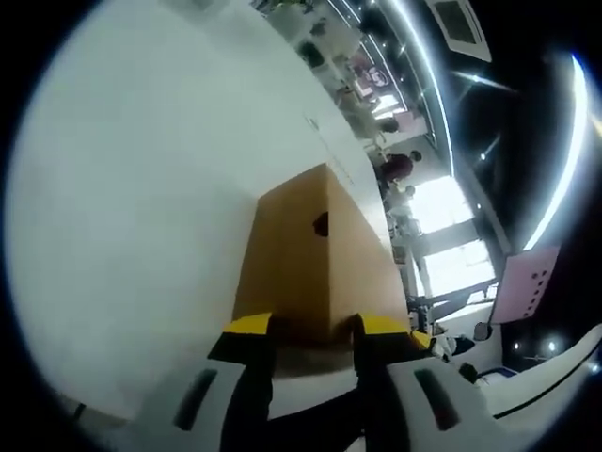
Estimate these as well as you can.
The spot at pixel (341, 283) sits 12.0 centimeters from the camera.
Looking at the spot at pixel (315, 319) and the spot at pixel (271, 247), the one further back is the spot at pixel (271, 247).
Relative to the camera, the spot at pixel (270, 174) is deeper than the spot at pixel (359, 294) by 12.1 centimeters.
The spot at pixel (269, 130) has a depth from the camera of 28.7 centimeters.
The distance from the camera to the spot at pixel (387, 176) is 366.2 centimeters.
The 3D distance between the spot at pixel (271, 247) and the spot at pixel (359, 294) comes to 7.8 centimeters.
